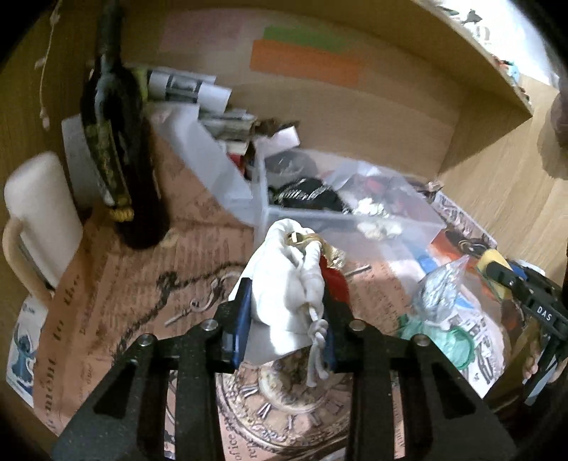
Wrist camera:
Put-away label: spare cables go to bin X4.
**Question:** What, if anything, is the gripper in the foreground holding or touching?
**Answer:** The black gripper has a white cloth pouch between its fingers.

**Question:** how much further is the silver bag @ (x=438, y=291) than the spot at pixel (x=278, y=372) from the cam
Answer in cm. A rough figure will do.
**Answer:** 5 cm.

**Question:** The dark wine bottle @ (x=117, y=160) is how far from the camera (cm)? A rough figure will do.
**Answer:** 16 cm.

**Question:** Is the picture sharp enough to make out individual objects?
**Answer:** Yes, the picture is clear enough to tell the main objects apart.

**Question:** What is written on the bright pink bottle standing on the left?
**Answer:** The bottle is dark, not pink.

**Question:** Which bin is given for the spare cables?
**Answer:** Bin X4

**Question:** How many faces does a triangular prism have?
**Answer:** Five faces

